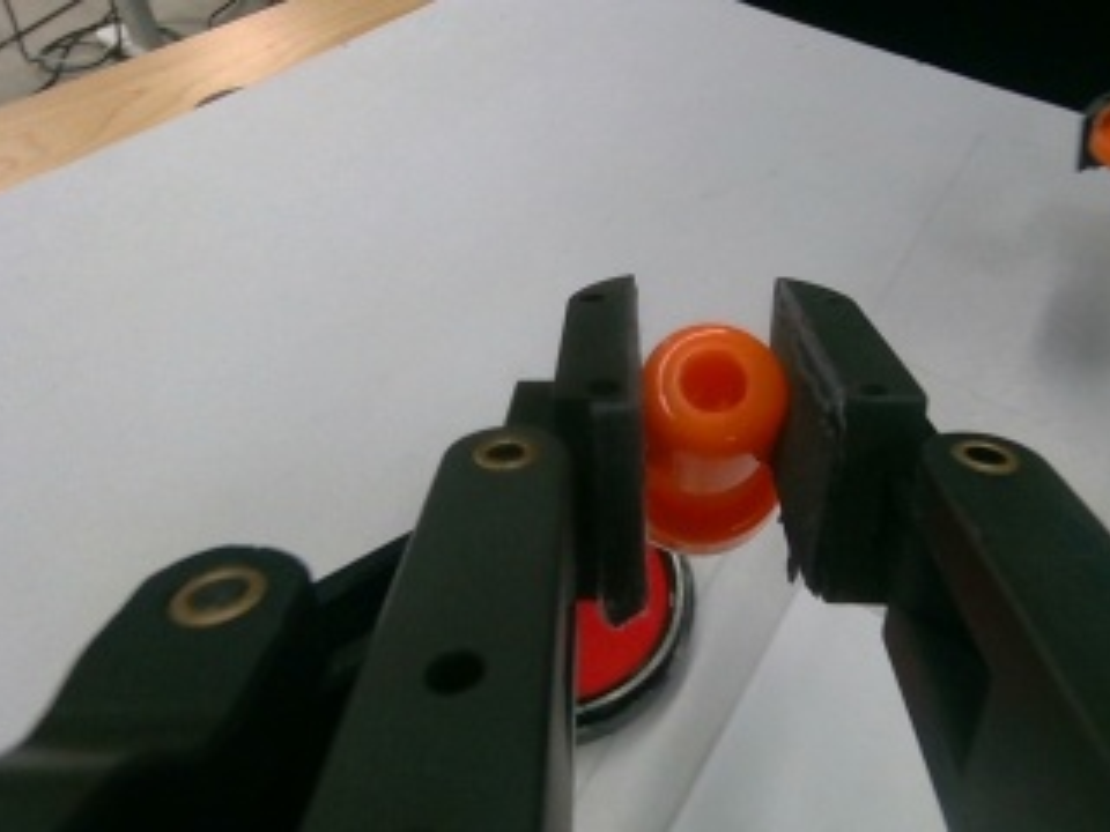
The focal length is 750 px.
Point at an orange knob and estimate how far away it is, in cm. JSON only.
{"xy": [716, 393], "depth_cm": 10.0}
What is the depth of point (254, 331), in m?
0.24
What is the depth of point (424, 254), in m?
0.28
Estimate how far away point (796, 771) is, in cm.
16.9
